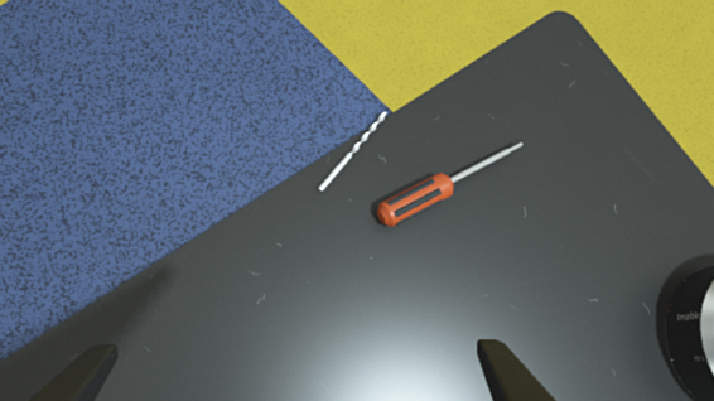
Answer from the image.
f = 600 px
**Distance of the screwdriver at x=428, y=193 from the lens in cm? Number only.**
32

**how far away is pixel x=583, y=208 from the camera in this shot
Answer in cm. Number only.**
35

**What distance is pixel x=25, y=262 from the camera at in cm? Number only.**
29

